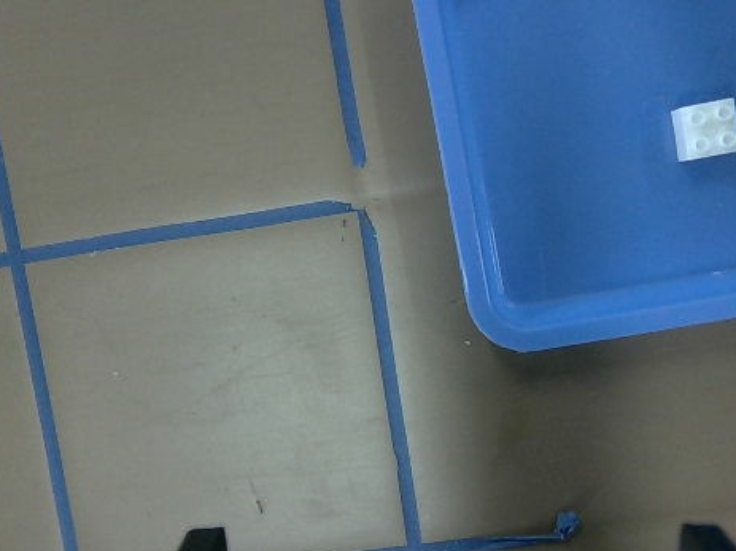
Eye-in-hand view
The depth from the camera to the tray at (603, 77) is 45.7 cm.
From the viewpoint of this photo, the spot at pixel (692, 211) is 45.9 cm away.
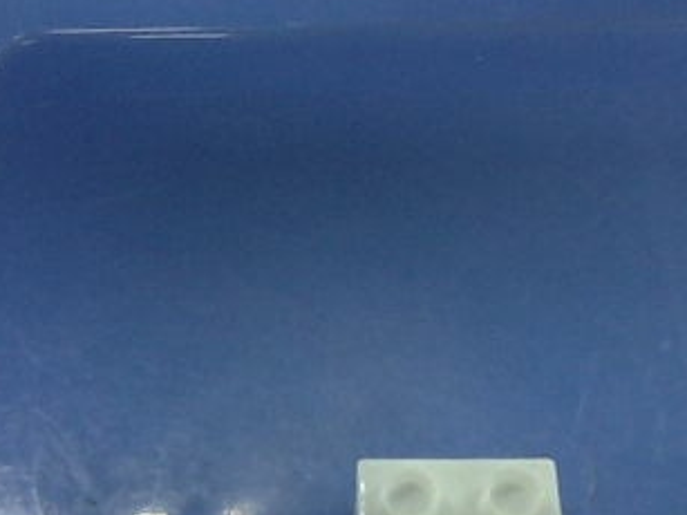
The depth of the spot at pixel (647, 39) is 24.8 cm.
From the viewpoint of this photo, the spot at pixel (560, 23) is 24.9 cm away.
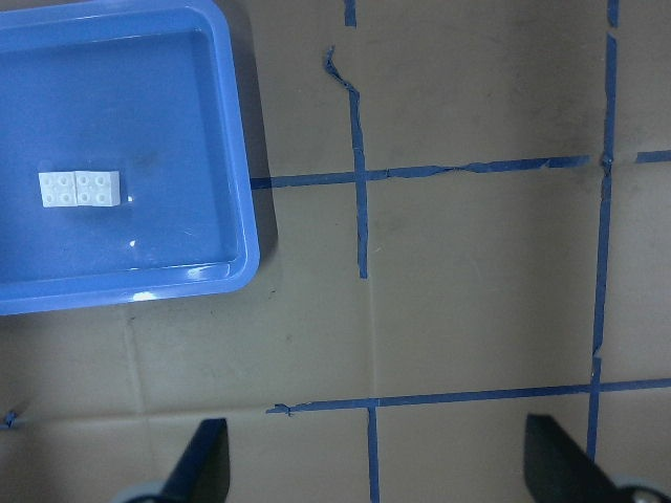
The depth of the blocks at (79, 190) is 44.6 cm.
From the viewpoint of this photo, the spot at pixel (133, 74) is 44.4 cm away.
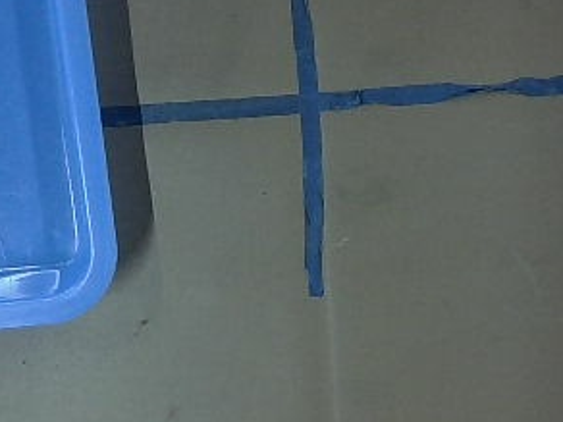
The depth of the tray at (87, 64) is 42.0 cm.
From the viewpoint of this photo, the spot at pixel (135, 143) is 45.5 cm away.
